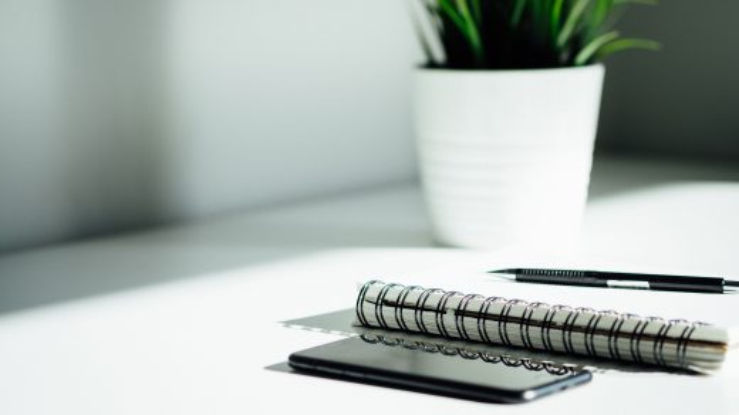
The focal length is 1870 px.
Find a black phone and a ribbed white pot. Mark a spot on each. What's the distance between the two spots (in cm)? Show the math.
Black phone: pixel (437, 368), depth ≈ 79.3 cm
Ribbed white pot: pixel (506, 152), depth ≈ 110.5 cm
Offset across the image ≈ 11.4 cm
Depth offset = 110.5 − 79.3 = 31.2 cm
Total distance = √(offset across the image² + depth offset²) = √(11.4² + 31.2²) = 33.2 cm
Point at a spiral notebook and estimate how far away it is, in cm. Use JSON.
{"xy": [546, 326], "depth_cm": 82.1}
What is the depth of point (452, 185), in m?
1.124
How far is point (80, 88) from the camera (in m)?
1.196
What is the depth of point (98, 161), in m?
1.221
